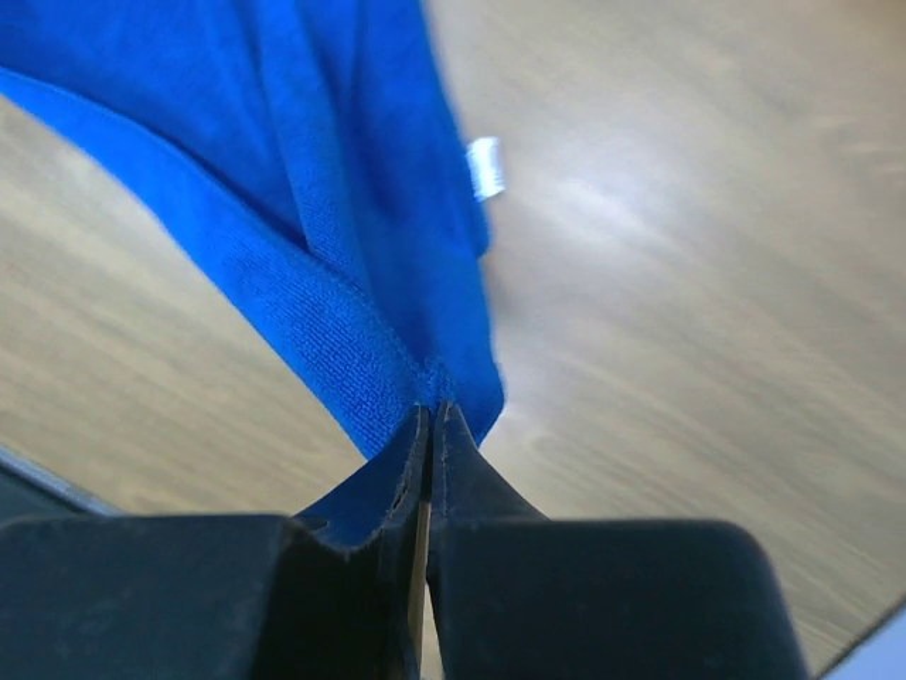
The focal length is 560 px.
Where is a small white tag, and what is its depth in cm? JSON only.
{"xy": [483, 155], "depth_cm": 27.6}
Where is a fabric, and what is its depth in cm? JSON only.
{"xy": [281, 131], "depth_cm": 25.2}
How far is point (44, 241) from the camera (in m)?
0.303
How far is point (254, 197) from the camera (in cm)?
26.7
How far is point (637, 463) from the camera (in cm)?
32.1
